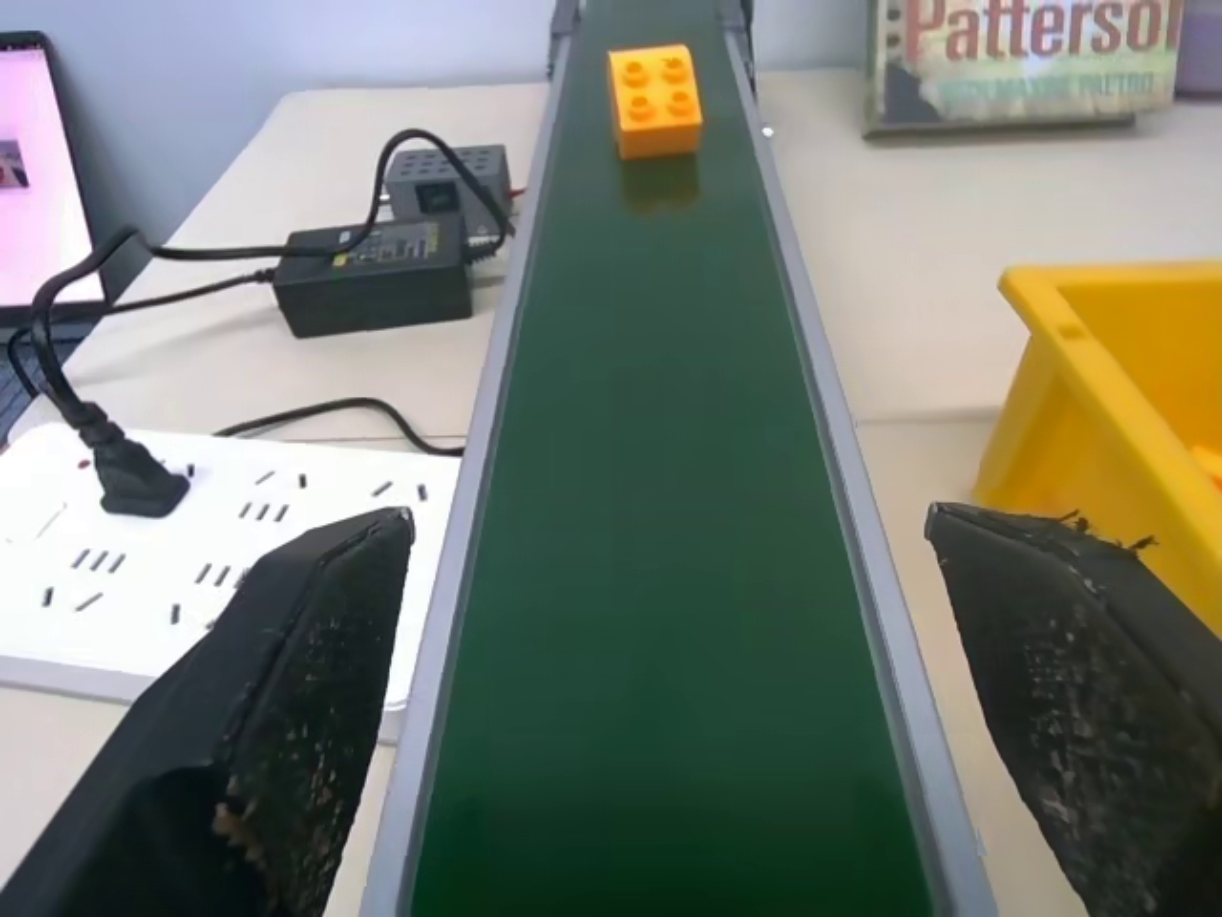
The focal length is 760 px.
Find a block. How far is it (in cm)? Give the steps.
Pixel: (655, 94)
Edges: (650, 49), (661, 156)
Size in pixels = √((661 - 650)² + (156 - 49)²) = 108 px
Real size ≈ 4.3 cm
Distance = focal length × real size / size in pixels = 760 × 4.3 / 108 = 30.3 cm
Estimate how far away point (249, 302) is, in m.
0.389
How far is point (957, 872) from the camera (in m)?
0.113
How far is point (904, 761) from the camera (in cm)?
12.5
